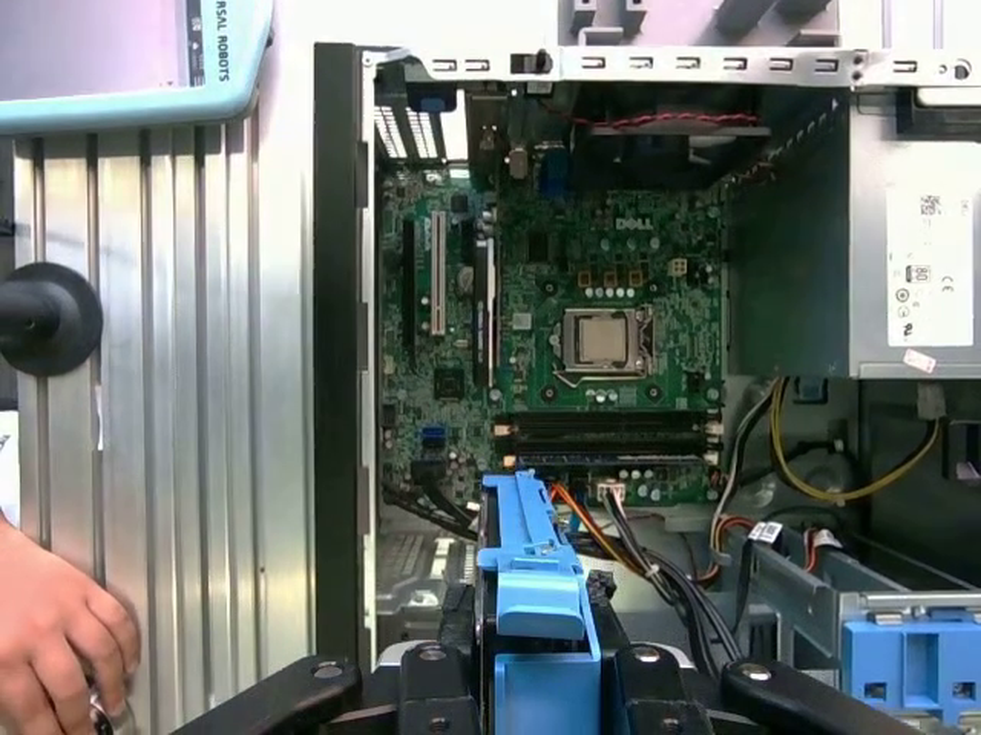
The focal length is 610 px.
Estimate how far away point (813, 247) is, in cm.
32.8
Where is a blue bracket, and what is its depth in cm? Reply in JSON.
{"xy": [236, 34], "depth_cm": 40.3}
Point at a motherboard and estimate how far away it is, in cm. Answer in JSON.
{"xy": [549, 325], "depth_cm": 43.2}
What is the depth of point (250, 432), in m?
0.447
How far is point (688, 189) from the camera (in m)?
0.376
